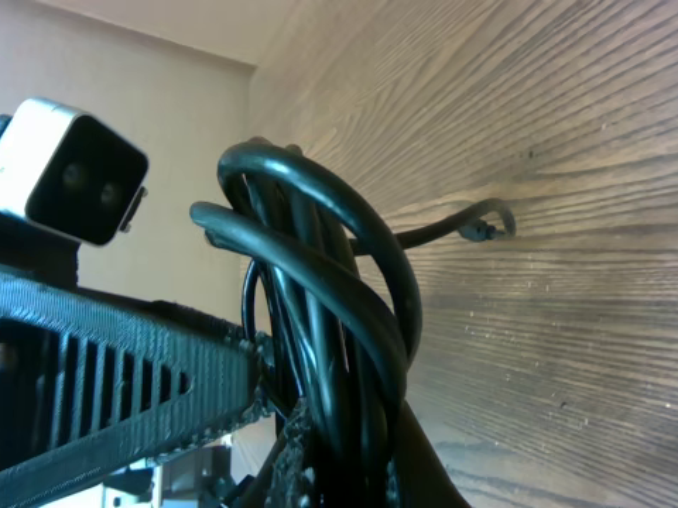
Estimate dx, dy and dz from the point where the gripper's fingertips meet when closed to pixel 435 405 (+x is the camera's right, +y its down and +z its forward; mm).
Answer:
(64, 76, 234)

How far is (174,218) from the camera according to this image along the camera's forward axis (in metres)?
0.909

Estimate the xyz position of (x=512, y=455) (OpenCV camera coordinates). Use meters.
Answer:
(0.101, 0.117, 0.260)

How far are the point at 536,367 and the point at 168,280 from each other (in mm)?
781

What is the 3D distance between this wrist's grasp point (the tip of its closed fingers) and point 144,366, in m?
0.057

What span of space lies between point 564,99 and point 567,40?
33 mm

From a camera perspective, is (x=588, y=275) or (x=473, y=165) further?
(x=473, y=165)

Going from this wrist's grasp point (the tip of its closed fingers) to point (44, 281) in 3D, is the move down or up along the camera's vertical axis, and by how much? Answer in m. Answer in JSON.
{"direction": "up", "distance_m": 0.027}

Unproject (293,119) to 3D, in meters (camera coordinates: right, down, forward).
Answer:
(-0.067, -0.201, 0.686)

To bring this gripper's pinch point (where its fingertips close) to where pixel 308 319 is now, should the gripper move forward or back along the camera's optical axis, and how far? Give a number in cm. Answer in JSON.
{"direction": "back", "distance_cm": 1.9}

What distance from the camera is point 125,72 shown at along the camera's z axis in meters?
0.895

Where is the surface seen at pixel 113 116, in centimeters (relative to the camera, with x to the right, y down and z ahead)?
(-41.9, -25.8, 88.2)

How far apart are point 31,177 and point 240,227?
0.111 meters

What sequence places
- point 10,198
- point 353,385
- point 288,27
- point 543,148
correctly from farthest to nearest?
point 288,27
point 543,148
point 10,198
point 353,385

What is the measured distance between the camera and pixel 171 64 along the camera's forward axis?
0.930 meters

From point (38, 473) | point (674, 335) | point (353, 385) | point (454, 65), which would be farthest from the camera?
point (454, 65)

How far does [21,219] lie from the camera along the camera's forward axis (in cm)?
15.4

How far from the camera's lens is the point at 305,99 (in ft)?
2.090

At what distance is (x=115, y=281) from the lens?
0.861 m

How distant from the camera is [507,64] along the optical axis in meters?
0.283

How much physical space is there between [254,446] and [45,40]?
0.801 metres

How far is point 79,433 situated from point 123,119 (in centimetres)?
89.9

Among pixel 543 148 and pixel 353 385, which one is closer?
pixel 353 385

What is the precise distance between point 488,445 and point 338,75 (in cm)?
42.6

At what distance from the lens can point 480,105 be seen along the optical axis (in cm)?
30.3

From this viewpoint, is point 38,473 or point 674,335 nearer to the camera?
point 38,473

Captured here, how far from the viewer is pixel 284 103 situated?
731mm
